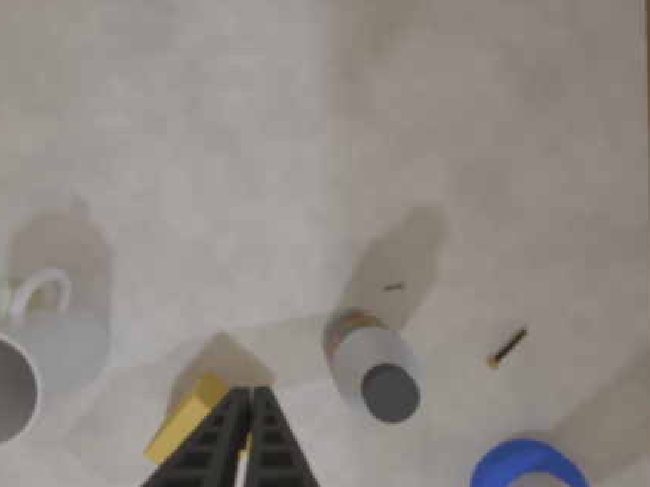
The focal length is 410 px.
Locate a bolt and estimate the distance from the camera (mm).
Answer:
[506,349], 358 mm

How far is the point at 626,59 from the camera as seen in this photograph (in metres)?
0.37

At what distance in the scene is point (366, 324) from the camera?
28.5cm

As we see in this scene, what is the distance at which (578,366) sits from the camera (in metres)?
0.37

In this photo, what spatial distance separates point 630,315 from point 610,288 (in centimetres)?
2.9

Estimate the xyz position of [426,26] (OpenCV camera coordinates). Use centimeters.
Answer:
(7.9, -17.5, 35.0)

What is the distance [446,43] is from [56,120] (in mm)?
325

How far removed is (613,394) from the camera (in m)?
0.38

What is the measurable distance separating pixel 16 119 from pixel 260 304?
0.25m

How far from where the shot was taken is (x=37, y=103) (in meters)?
0.32

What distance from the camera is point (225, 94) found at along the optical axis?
33.4cm

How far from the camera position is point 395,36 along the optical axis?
1.140ft

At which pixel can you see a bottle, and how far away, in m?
(371, 366), 0.245 m

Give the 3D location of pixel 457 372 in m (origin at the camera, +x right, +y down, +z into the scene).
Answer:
(0.108, 0.109, 0.361)

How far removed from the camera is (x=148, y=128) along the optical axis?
0.33 m
